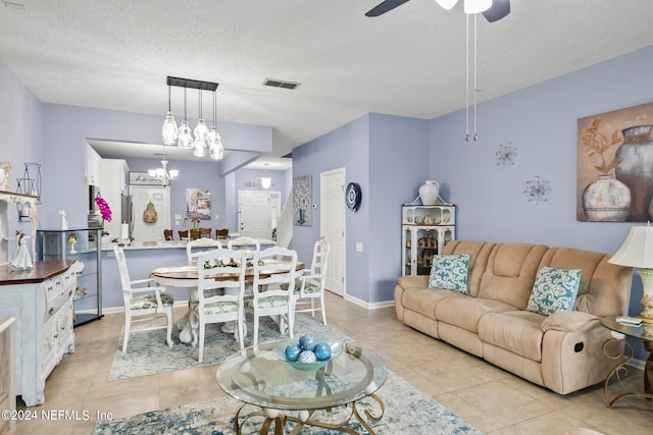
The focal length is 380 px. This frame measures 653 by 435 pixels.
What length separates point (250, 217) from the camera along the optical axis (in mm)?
11000

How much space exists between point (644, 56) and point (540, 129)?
1035mm

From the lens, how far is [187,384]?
2922 mm

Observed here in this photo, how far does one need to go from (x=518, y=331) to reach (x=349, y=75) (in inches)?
109

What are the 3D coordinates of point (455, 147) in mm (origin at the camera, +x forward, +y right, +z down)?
(5191, 1785, -974)

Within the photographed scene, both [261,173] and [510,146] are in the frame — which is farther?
[261,173]

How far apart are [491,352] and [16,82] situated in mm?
5160

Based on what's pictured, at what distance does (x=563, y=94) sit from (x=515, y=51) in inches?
39.0

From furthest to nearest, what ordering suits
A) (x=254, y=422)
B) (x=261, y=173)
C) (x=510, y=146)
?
(x=261, y=173)
(x=510, y=146)
(x=254, y=422)

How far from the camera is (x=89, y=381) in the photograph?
9.78ft

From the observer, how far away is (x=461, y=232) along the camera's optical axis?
16.7ft

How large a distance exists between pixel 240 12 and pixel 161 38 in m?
0.77

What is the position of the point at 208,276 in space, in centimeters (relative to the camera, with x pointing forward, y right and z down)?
(364, -114, 57)

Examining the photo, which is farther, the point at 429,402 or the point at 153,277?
the point at 153,277

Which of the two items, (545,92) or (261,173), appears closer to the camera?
(545,92)

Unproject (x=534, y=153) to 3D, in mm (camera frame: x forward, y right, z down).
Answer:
(4109, 2273, -704)

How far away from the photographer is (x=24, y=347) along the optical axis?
255cm

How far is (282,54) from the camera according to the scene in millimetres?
3266

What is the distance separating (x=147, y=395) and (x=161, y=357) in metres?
0.77

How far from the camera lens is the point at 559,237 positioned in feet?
12.7

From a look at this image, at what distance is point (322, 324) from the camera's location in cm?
448

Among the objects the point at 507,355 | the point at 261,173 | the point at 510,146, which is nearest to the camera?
the point at 507,355

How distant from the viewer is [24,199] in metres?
3.40
